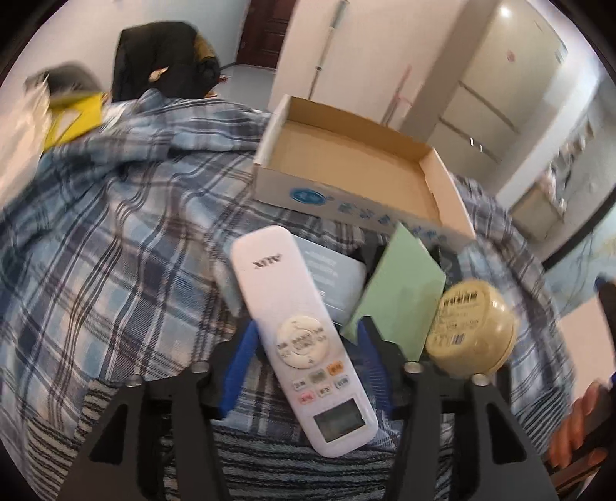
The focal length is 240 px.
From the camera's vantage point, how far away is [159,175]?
17.3 centimetres

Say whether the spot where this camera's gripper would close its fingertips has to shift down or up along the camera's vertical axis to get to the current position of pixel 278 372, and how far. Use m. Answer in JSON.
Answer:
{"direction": "down", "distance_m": 0.024}

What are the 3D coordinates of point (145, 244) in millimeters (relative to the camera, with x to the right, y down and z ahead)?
(-116, -12, 140)

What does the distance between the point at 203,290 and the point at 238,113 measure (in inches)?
8.93

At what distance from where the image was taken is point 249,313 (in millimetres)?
128

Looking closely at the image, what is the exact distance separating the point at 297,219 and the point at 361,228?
0.207ft

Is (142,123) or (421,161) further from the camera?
(421,161)

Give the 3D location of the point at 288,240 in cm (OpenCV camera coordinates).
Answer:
(-1.1, -1.2, 14.1)

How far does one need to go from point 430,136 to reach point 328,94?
729 millimetres

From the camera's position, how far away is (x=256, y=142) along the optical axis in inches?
10.06

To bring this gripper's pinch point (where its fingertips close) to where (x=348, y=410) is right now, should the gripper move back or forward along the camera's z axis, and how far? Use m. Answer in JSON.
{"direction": "back", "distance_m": 0.023}

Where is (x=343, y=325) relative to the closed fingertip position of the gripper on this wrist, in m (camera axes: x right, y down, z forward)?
(0.023, 0.005, 0.011)

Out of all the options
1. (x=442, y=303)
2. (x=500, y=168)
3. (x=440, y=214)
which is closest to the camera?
(x=442, y=303)

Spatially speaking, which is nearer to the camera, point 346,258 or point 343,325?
point 343,325

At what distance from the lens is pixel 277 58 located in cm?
278.4

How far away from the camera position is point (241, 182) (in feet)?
0.709

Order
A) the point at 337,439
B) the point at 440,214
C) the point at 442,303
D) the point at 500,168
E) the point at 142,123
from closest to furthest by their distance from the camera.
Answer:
the point at 337,439, the point at 442,303, the point at 142,123, the point at 440,214, the point at 500,168

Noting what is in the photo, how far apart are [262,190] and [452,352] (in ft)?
0.618

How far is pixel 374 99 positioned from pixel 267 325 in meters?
1.678

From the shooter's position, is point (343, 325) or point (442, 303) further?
point (442, 303)

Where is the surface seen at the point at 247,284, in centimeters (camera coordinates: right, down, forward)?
(-3.3, 1.3, 12.8)

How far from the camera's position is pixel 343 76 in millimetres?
1180

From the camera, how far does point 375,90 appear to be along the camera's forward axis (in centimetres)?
122.9

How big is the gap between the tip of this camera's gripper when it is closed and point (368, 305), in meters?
0.041

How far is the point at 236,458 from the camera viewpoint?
0.085 meters

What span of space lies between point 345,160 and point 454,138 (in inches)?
46.32

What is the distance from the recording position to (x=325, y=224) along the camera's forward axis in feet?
0.693
